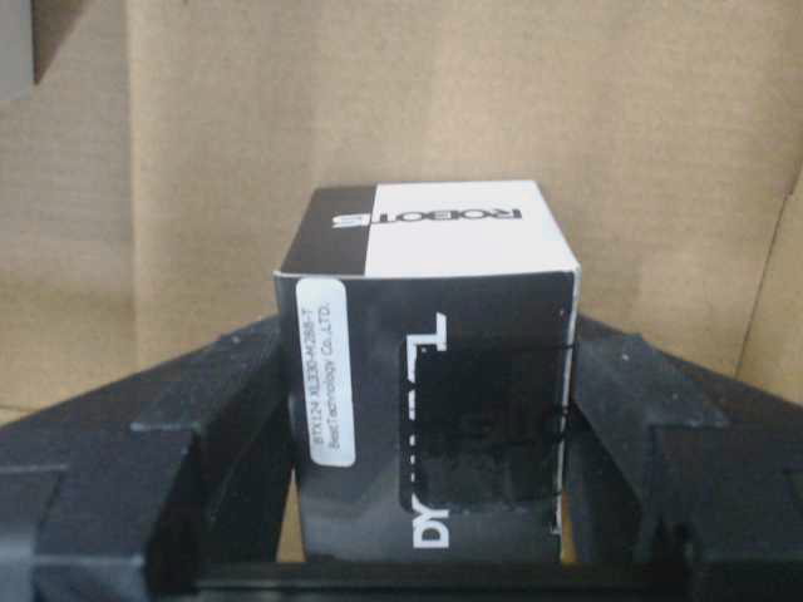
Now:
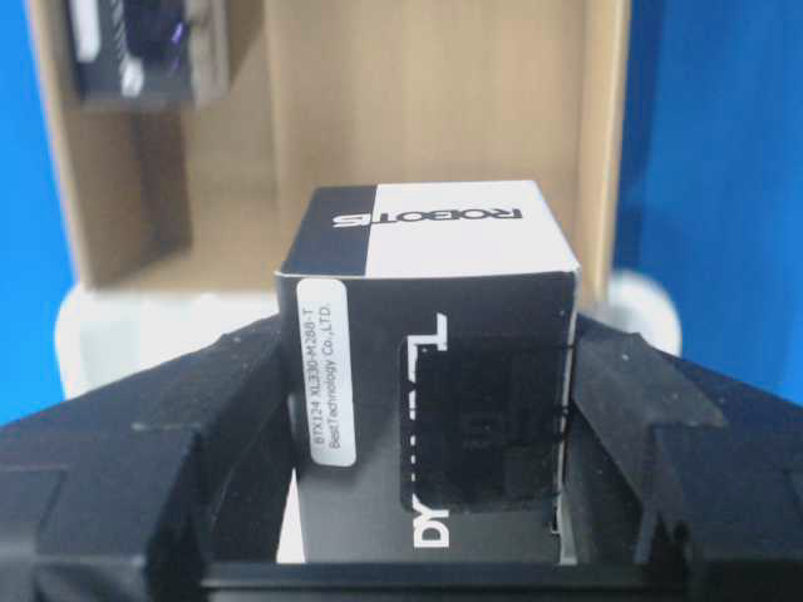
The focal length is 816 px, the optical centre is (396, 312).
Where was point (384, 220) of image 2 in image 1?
moved
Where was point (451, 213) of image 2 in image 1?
moved
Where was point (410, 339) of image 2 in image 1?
moved
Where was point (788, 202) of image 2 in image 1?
out of view
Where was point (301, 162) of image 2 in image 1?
[184, 270]
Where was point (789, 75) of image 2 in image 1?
out of view
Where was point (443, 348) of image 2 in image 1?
moved
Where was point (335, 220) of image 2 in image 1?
moved
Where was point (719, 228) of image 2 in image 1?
out of view
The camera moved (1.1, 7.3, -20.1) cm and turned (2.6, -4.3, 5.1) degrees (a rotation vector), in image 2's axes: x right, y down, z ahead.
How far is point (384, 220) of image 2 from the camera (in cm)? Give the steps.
In image 1: it moved, so can't triangulate
Estimated depth ~ 14.7 cm
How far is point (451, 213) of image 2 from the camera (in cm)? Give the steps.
In image 1: it moved, so can't triangulate
Estimated depth ~ 14.8 cm
